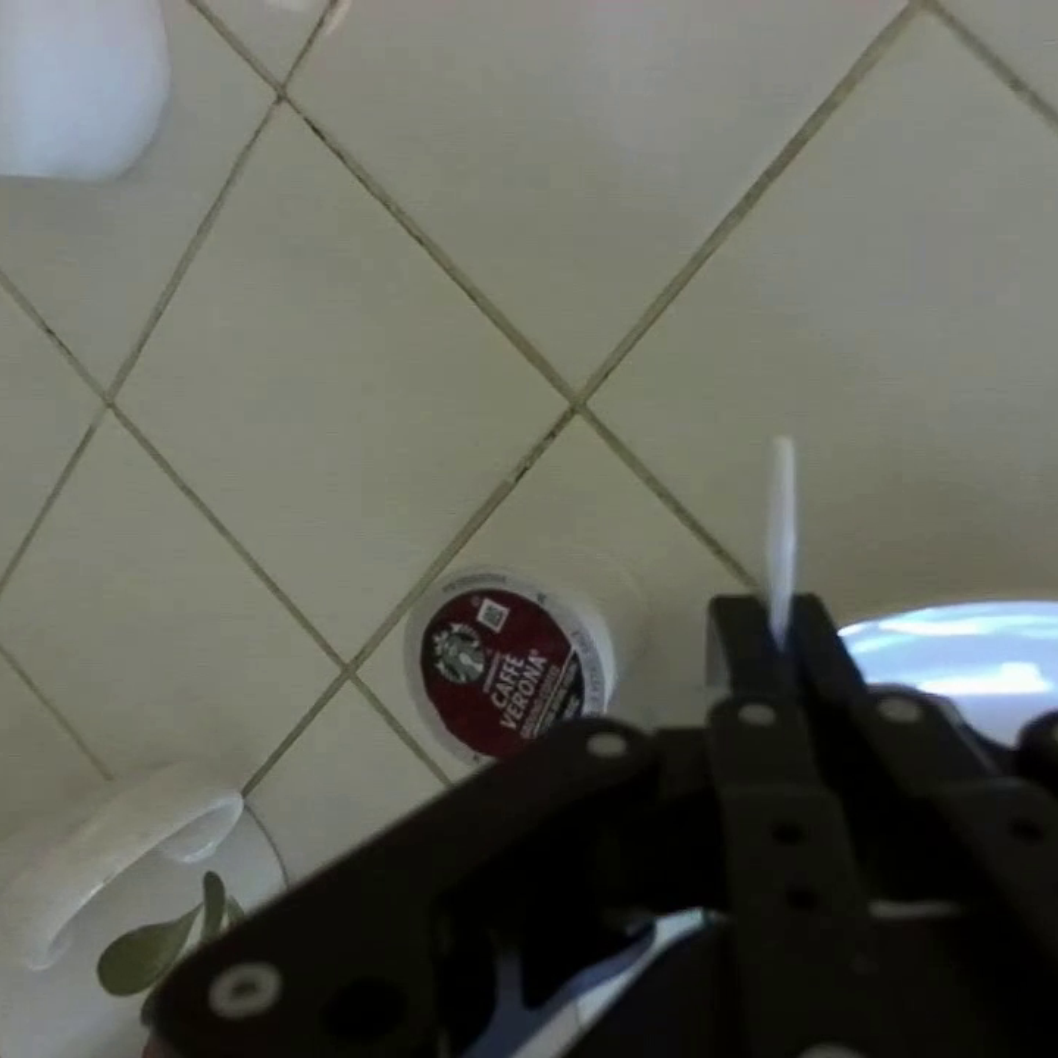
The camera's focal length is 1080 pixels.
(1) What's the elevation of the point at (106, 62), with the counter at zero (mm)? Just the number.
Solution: 19
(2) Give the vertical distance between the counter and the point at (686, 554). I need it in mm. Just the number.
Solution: 0
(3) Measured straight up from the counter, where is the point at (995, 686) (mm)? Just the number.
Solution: 16
